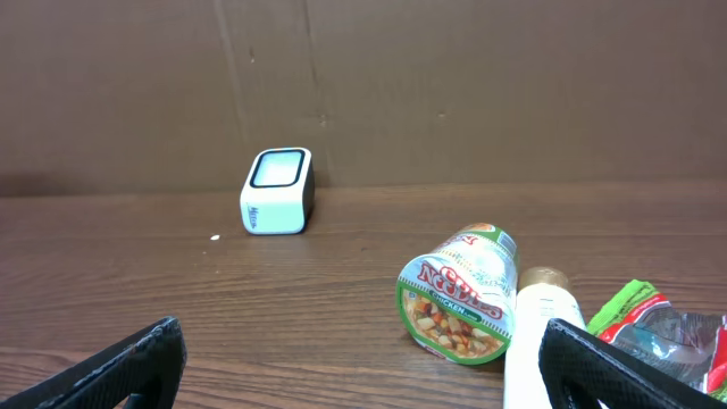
The white barcode scanner near 278,190 sits 502 mm from the camera.
Comparing the noodle cup near 461,292 with the point at 119,370, the nearer to the camera is the point at 119,370.
distance from the white tube near 527,352 to the noodle cup near 461,292 is roughly 60 mm
